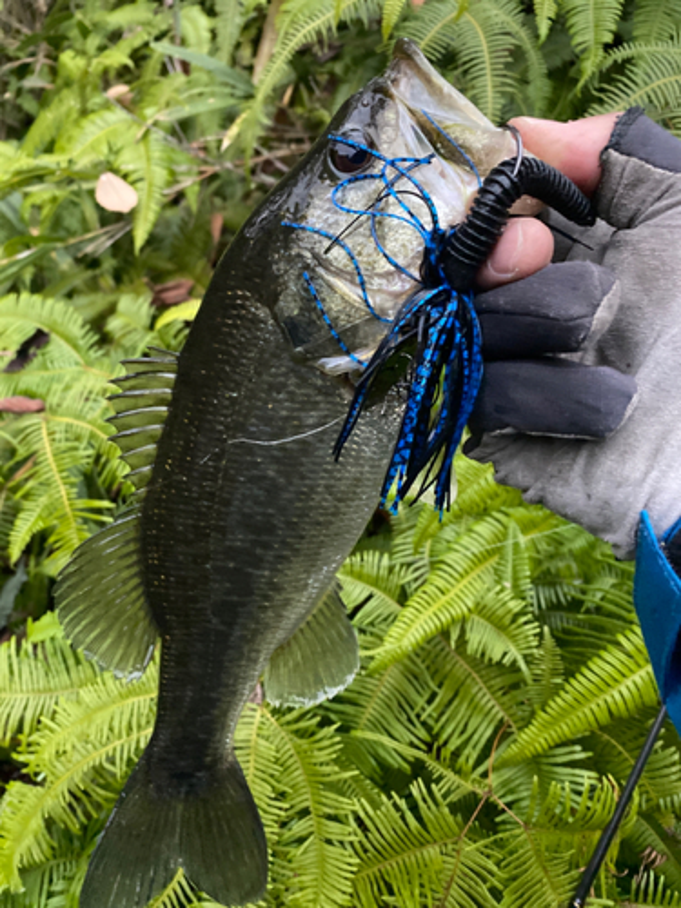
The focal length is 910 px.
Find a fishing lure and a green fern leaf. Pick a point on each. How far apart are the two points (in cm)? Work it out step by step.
Fishing lure: pixel (438, 304), depth ≈ 28.2 cm
Green fern leaf: pixel (592, 698), depth ≈ 43.8 cm
Difference in the image plane ≈ 18.7 cm
Depth difference = 43.8 - 28.2 = 15.6 cm
Distance = √(difference in the image plane² + depth difference²) = √(18.7² + 15.6²) = 24.4 cm
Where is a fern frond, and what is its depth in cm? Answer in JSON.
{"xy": [451, 587], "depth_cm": 48.4}
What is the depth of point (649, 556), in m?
0.301
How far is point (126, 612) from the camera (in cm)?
37.7
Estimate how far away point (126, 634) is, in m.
0.378
